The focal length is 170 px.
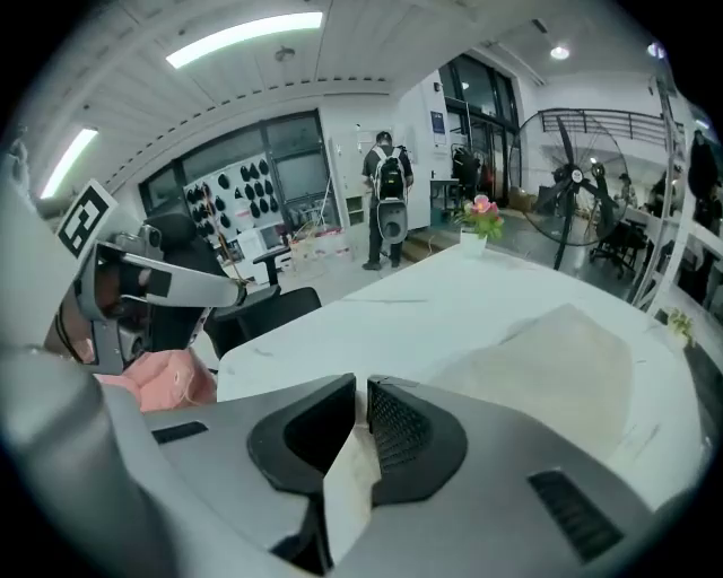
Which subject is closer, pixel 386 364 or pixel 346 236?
pixel 386 364

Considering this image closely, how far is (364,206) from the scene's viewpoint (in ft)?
7.654

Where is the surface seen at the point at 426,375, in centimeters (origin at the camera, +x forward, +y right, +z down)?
(17.4, 7.2, 9.3)

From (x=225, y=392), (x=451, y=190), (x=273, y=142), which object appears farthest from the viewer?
(x=451, y=190)

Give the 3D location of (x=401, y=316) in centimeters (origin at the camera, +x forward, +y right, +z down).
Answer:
(26.7, 6.2, 3.9)

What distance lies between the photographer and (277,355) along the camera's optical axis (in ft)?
0.759

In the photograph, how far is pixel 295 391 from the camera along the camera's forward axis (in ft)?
0.262

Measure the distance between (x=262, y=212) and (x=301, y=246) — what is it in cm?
101.3

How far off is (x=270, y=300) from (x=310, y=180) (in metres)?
2.878

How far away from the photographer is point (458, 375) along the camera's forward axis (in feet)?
0.541

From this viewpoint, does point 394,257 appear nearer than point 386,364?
No

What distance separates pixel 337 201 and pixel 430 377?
2.972 metres

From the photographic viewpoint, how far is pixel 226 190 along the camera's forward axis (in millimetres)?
2127

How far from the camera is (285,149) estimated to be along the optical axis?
2.168 metres

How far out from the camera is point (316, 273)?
2.406 m

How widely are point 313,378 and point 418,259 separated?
81.34 inches

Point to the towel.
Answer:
(554, 362)

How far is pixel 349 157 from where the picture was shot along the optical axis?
1.938 m
